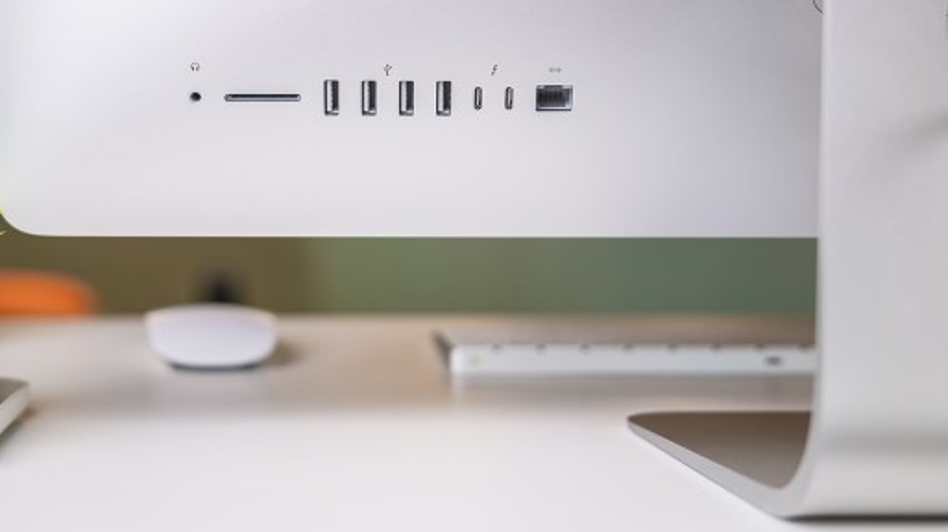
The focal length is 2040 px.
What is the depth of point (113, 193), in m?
0.81
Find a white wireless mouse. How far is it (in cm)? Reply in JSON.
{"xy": [211, 335], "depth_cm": 94.1}
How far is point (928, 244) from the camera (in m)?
0.70
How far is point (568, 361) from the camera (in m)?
0.93
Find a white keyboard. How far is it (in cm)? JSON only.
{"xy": [632, 346], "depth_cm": 94.0}
